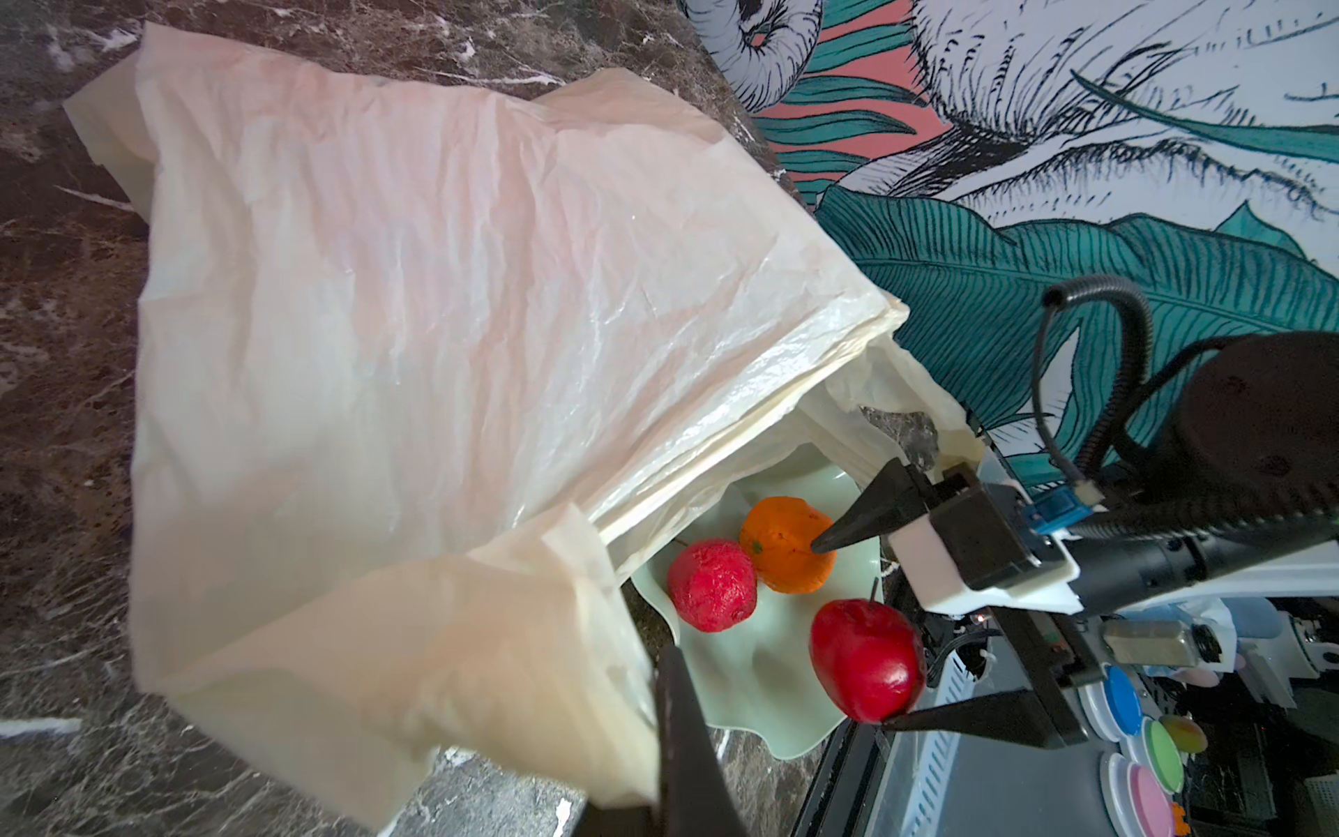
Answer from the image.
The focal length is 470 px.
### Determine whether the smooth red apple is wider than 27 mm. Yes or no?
yes

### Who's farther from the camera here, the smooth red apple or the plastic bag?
Of the pair the smooth red apple and the plastic bag, the one farther out is the smooth red apple.

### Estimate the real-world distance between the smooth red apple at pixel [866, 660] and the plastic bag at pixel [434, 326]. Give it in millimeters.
Between the smooth red apple and the plastic bag, the distance is 236 mm.

